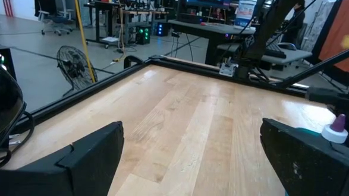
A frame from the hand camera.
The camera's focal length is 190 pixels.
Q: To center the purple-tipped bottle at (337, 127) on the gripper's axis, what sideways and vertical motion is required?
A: Right: 0.233 m, then down: 0.092 m
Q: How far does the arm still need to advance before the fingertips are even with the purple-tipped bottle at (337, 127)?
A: Approx. 0.150 m
